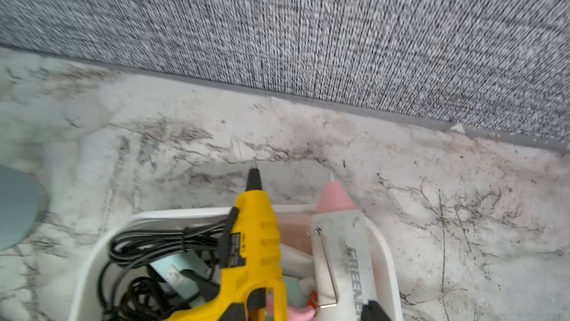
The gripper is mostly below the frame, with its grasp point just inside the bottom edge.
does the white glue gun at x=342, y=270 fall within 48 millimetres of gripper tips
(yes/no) No.
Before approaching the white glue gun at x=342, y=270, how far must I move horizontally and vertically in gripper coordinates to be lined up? Right 25 millimetres / down 31 millimetres.
